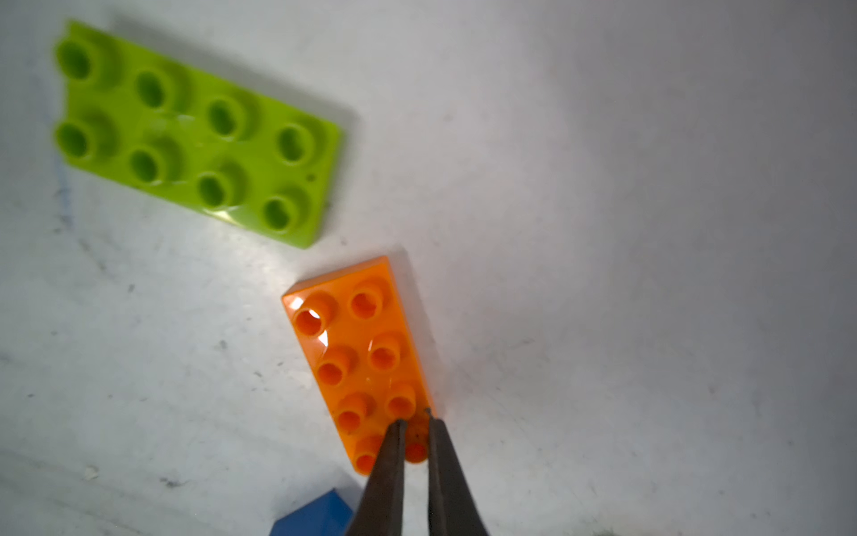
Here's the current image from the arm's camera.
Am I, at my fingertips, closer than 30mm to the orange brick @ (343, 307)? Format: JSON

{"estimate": false}

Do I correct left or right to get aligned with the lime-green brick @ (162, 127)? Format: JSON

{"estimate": "left"}

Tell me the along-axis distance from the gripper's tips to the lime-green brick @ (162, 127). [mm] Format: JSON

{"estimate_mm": 16}

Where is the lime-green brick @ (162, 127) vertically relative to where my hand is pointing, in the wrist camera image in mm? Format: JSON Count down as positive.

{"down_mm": -84}

